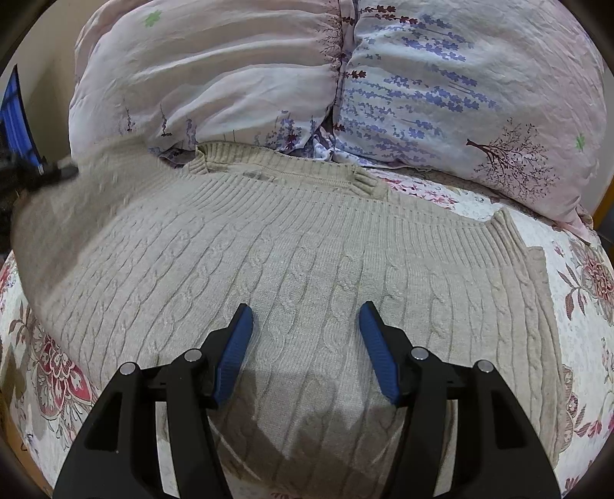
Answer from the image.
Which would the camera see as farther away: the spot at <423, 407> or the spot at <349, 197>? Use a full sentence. Out of the spot at <423, 407> and the spot at <349, 197>, the one further from the camera is the spot at <349, 197>.
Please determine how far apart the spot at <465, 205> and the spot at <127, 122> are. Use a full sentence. The estimated distance from the spot at <127, 122> to the spot at <465, 205> is 41.9 cm.
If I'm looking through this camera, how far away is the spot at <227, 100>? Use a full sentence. The estimated depth of the spot at <227, 100> from the camera is 19.8 cm.
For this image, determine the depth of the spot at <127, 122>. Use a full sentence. From where the picture was taken, the spot at <127, 122> is about 20.7 cm away.
